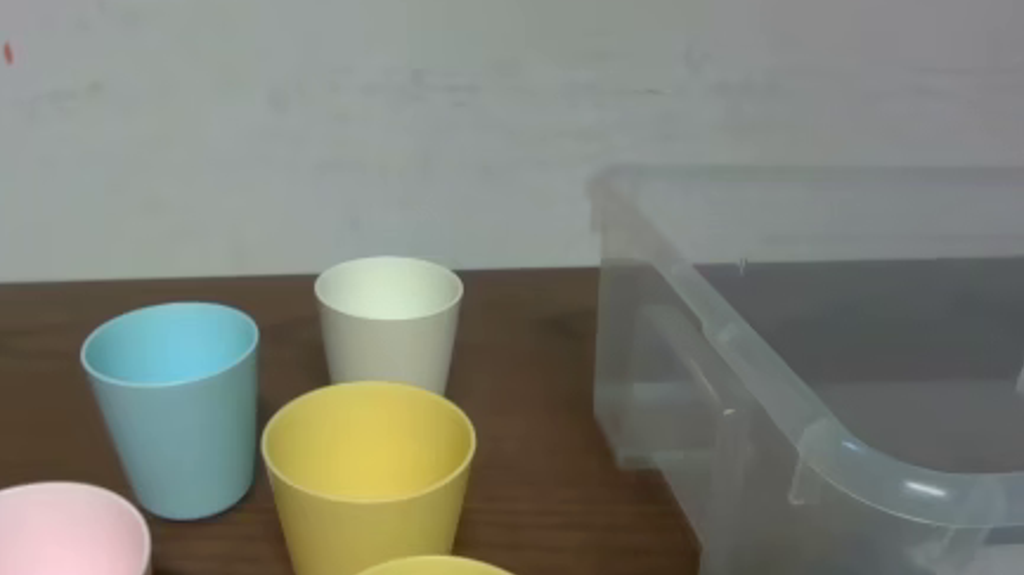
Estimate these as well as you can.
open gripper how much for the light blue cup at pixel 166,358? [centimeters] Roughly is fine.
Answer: ~7 cm
